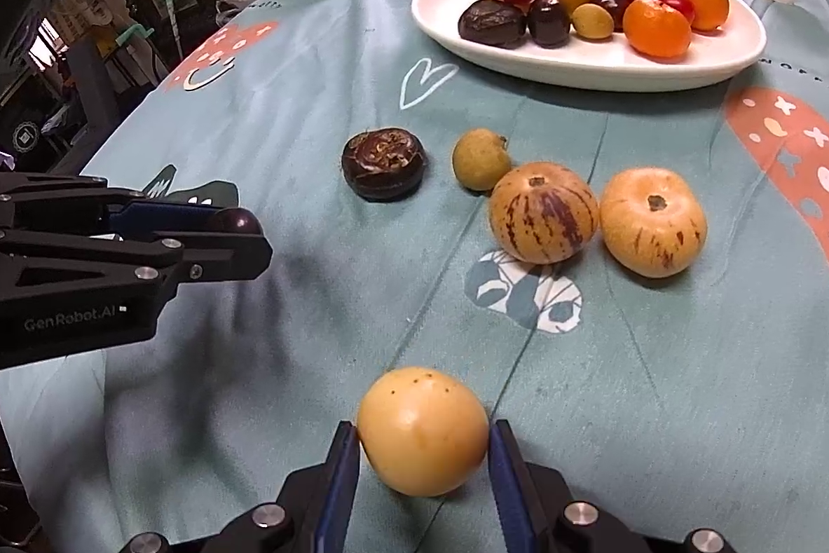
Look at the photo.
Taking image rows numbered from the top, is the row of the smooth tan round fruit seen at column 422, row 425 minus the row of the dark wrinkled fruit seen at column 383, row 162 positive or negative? positive
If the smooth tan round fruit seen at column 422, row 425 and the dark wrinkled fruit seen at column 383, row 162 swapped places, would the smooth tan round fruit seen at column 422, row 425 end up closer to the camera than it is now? no
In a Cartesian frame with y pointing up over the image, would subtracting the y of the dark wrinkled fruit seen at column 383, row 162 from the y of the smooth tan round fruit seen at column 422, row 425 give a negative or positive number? negative
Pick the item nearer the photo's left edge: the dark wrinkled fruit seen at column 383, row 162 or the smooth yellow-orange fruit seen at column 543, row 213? the dark wrinkled fruit
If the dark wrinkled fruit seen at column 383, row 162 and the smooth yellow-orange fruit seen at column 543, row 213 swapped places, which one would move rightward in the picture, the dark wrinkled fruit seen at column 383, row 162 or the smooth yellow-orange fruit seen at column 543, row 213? the dark wrinkled fruit
